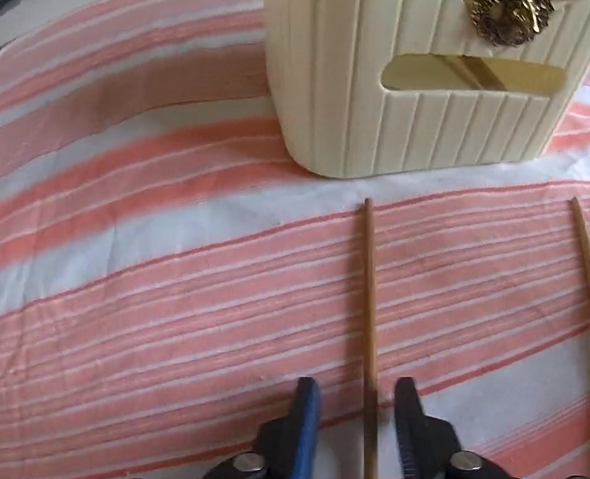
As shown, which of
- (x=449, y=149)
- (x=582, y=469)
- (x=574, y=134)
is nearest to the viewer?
(x=582, y=469)

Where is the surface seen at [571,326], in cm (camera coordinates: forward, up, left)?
(12.9, -3.4, -11.8)

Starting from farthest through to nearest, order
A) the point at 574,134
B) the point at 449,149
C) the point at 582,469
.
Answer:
the point at 574,134 → the point at 449,149 → the point at 582,469

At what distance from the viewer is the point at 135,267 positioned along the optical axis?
15.4 cm

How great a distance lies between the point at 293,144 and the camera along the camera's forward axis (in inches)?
7.04

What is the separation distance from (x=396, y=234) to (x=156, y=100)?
6.92 inches

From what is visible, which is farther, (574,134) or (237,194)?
(574,134)

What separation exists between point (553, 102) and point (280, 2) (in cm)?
14.0

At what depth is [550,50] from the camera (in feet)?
0.412

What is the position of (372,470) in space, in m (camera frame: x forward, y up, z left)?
(0.105, -0.074, -0.023)

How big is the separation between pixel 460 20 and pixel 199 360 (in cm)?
15.7

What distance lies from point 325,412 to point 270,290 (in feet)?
0.168

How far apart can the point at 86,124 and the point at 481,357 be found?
0.261m

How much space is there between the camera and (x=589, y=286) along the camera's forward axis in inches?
5.50

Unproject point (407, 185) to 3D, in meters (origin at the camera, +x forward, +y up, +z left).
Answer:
(0.176, 0.027, -0.053)

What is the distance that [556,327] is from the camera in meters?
0.130

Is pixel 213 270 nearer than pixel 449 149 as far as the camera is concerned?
Yes

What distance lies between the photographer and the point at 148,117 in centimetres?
21.5

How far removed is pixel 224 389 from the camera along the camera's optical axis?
12.4cm

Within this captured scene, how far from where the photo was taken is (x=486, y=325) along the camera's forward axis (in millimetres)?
133

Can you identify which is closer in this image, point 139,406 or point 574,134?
point 139,406

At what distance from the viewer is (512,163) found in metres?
0.187

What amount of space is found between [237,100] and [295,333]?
0.150m
